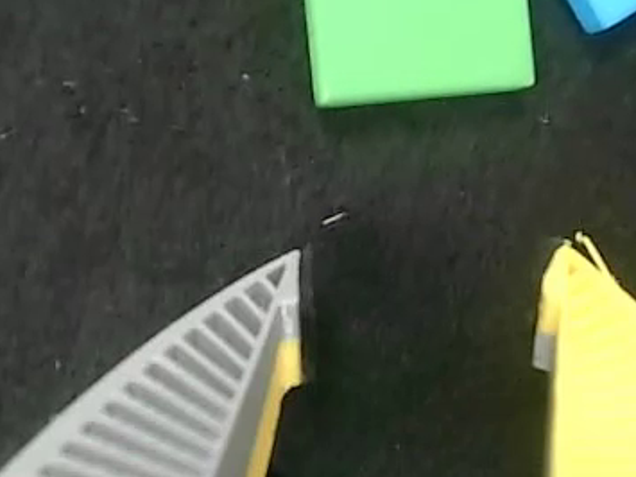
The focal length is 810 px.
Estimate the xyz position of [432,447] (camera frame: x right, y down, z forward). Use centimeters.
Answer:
(2.0, 3.6, 14.7)

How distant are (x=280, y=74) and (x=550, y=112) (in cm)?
4.9

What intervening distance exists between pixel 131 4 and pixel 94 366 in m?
0.060

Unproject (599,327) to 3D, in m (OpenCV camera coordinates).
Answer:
(0.040, 0.013, 0.116)

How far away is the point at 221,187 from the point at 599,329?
0.064 meters

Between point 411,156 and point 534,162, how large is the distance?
2.2 cm

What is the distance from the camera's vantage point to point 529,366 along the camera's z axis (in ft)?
0.482

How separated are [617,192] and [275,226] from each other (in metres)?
0.062

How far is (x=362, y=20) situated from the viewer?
0.129 meters

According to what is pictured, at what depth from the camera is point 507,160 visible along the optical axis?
0.469 feet

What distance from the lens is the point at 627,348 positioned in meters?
0.112

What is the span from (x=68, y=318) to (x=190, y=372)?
0.138ft

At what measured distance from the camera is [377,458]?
0.146 meters

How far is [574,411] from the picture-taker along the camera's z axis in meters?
0.100

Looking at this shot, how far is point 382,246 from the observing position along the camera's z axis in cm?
14.2

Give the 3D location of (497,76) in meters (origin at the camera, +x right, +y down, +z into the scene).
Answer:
(0.030, -0.027, 0.131)

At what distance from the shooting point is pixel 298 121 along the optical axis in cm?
13.9

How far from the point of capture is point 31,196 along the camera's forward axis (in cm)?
13.6
